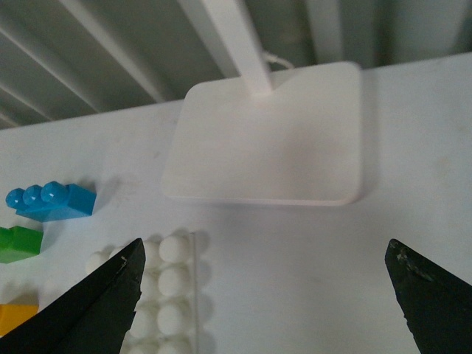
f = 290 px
(1) Could you tell me how far to the left or right the yellow block located at (x=13, y=315) is from the fingers? Round it.
Solution: left 26 centimeters
(2) Along the approach direction, how far is the yellow block located at (x=13, y=315) past the fingertips? Round it.
Solution: 13 centimeters
(3) Vertical offset of the yellow block located at (x=13, y=315) w.r.t. gripper axis, tool frame. Round it.
Solution: down 23 centimeters
